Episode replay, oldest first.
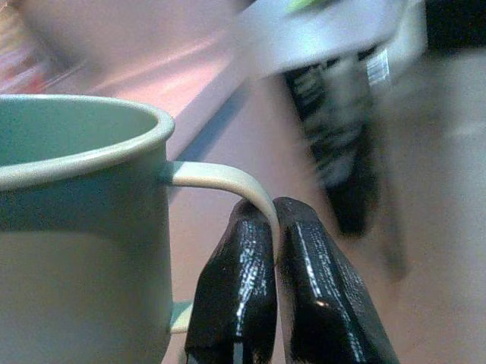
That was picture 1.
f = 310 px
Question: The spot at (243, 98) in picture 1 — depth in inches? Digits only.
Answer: 18.6

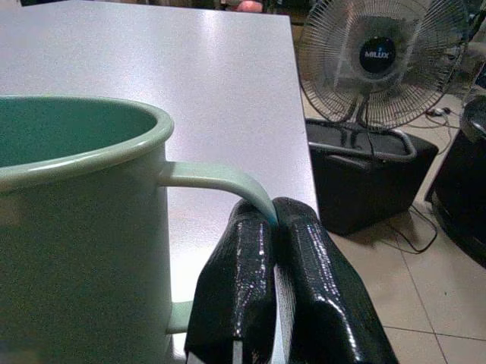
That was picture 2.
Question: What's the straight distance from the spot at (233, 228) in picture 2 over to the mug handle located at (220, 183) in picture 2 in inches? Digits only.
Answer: 0.7

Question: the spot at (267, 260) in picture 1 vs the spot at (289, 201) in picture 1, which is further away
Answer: spot at (289, 201) in picture 1

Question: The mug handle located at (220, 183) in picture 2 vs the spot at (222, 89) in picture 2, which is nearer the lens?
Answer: mug handle located at (220, 183) in picture 2

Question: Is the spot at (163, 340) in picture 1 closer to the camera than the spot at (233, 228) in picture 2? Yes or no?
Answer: No.

